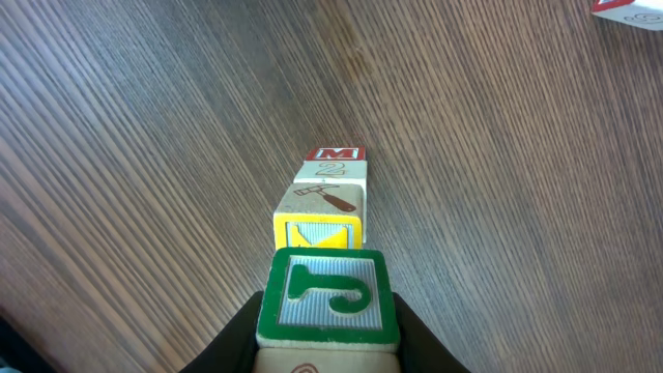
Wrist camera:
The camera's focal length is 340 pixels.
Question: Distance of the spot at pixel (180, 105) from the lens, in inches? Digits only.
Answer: 7.8

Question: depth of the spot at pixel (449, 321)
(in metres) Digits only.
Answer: 0.228

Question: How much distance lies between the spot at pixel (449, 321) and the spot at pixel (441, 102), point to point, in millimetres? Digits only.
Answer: 147

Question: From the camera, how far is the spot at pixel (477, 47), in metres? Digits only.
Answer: 0.169

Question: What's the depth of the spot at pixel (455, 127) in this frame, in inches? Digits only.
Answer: 7.2

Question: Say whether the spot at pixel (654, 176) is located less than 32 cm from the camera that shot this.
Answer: yes

